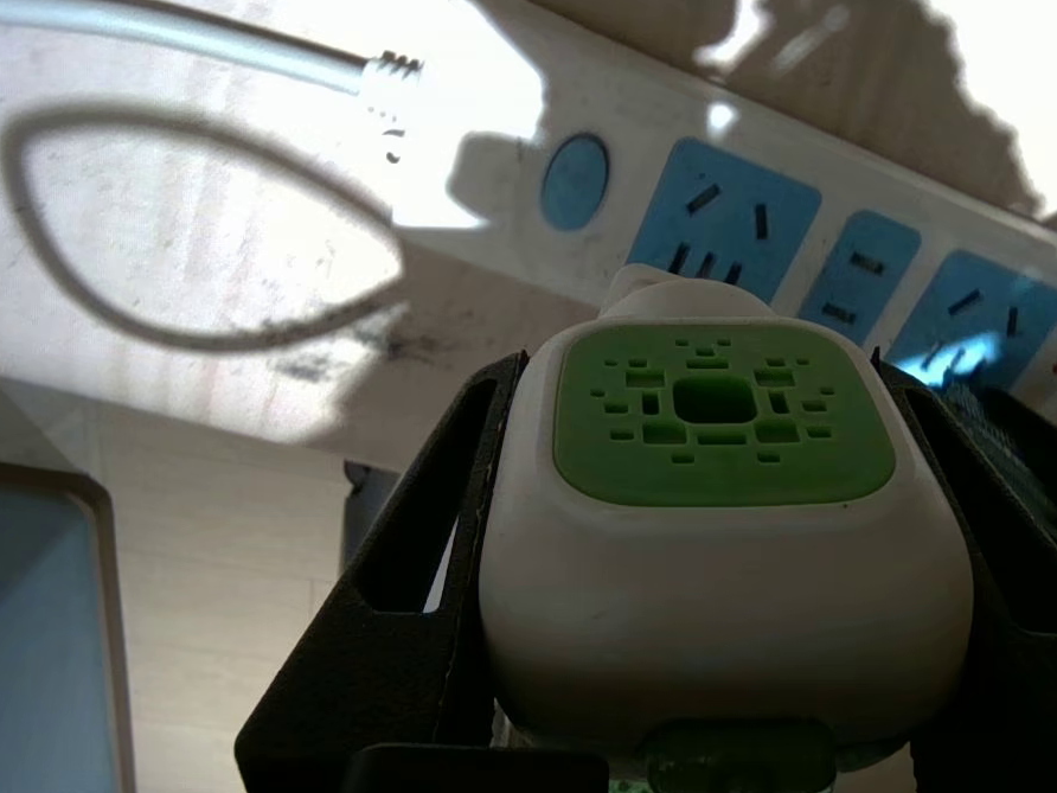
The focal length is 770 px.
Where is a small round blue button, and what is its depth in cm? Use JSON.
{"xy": [577, 167], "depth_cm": 16.0}
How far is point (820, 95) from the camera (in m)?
0.180
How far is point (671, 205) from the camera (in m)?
0.163
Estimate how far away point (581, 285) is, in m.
0.172
